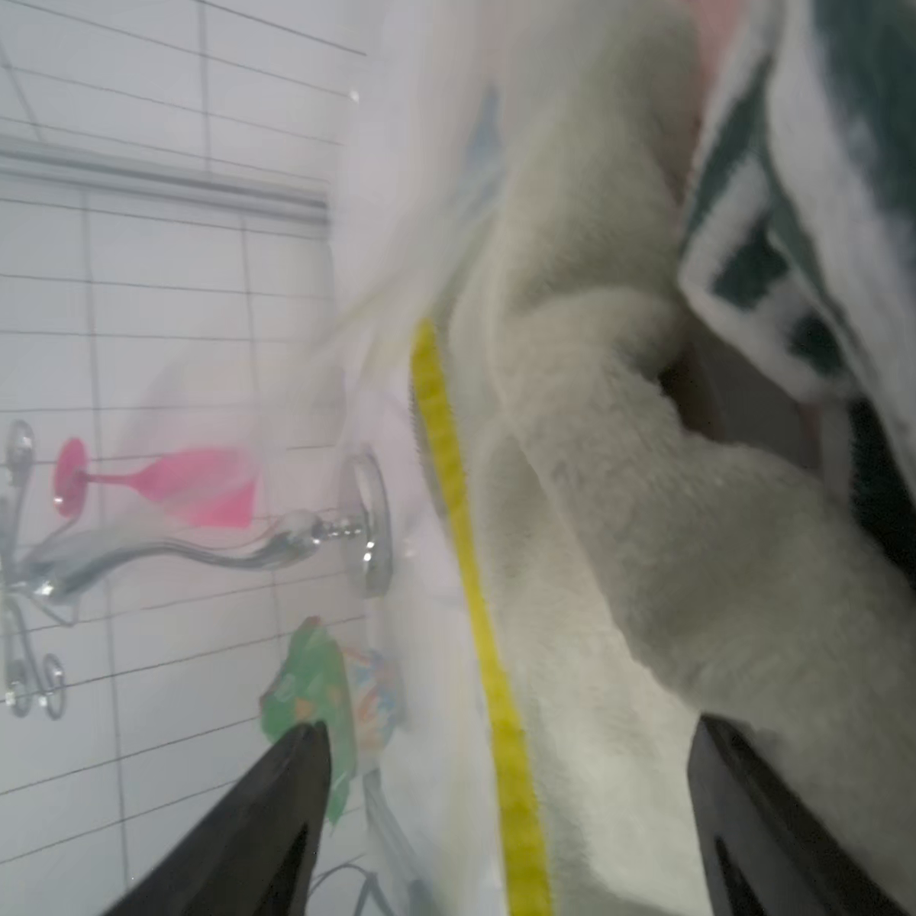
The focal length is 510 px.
How far left/right must the TCP travel to sit in line with the green snack packet at (x=319, y=675), in inches? Count right as positive.
-6.9
I'd like the distance from the camera to the green snack packet at (x=319, y=675). Use inches.
18.1
